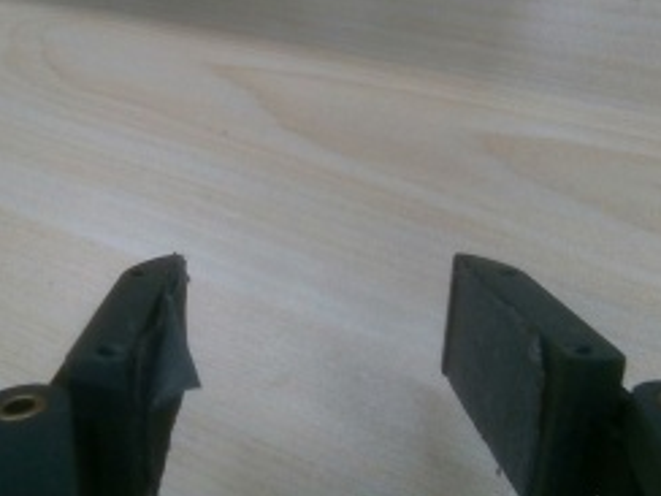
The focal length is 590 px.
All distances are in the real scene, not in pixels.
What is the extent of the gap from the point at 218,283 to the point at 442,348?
0.188 feet

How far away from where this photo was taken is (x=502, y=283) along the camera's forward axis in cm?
9.2

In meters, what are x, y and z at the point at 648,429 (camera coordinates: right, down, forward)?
(0.034, 0.020, 0.067)

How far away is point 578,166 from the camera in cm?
15.8

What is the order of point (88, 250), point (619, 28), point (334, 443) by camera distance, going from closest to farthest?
1. point (334, 443)
2. point (88, 250)
3. point (619, 28)

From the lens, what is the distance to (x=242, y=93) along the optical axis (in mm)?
180

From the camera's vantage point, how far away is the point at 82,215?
0.163 metres

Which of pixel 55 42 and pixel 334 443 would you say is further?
pixel 55 42

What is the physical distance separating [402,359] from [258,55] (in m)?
0.107

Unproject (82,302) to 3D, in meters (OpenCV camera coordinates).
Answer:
(-0.066, 0.014, 0.149)

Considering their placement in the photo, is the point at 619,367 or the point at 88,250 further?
the point at 88,250

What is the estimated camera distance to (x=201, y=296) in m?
0.148

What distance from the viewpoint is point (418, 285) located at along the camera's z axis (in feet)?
0.477

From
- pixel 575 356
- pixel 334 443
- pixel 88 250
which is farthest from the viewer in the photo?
pixel 88 250

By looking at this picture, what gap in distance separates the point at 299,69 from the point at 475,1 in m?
0.059

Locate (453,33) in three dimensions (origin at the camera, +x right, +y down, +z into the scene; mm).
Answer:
(37, -65, 184)

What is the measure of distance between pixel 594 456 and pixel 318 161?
109 mm

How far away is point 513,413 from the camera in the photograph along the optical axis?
0.270ft

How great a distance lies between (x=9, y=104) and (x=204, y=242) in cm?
9.1

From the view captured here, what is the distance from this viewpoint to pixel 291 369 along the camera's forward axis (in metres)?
0.138

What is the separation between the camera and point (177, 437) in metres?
0.131

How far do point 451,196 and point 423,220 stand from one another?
0.033 ft

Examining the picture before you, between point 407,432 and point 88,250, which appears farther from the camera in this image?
point 88,250
